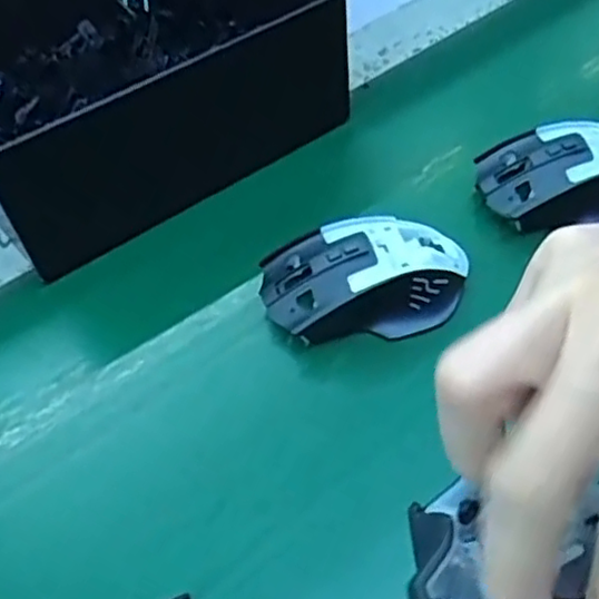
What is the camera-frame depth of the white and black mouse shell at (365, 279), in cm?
40.5
